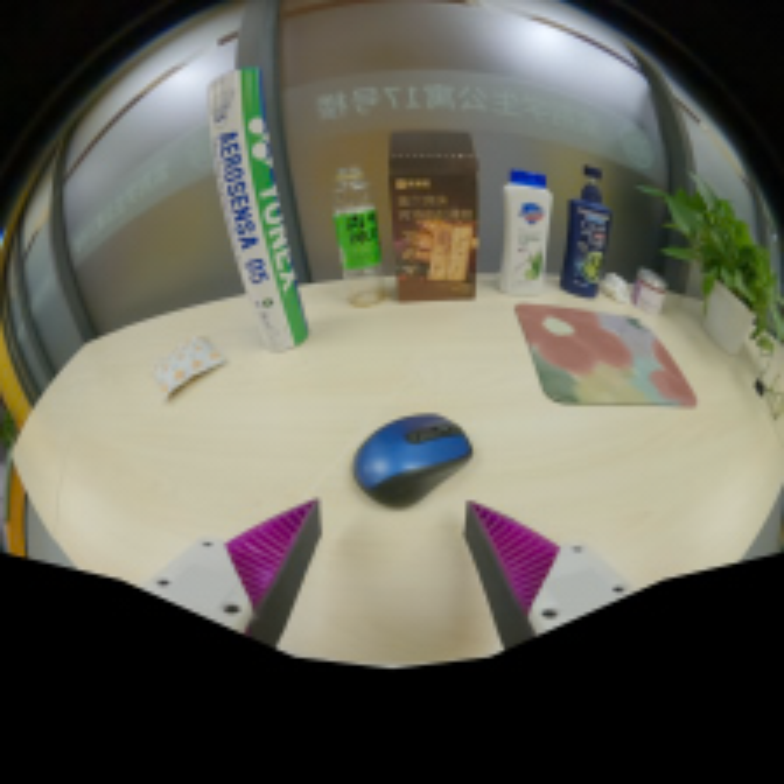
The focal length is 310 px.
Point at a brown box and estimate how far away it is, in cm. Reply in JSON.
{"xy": [435, 187], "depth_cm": 32.5}
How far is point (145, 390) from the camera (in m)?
0.354
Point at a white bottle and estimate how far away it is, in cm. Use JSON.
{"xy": [526, 197], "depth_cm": 33.5}
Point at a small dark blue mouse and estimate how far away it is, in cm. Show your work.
Location: (407, 460)
Endpoints: (386, 428), (432, 485)
Size in the image = √((432 − 386)² + (485 − 428)²) = 73 px
True size ≈ 5.2 cm
Depth = focal length × true size ÷ size in the image = 310 × 5.2 ÷ 73 = 22.1 cm
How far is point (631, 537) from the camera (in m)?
0.160
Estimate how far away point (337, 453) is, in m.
0.255
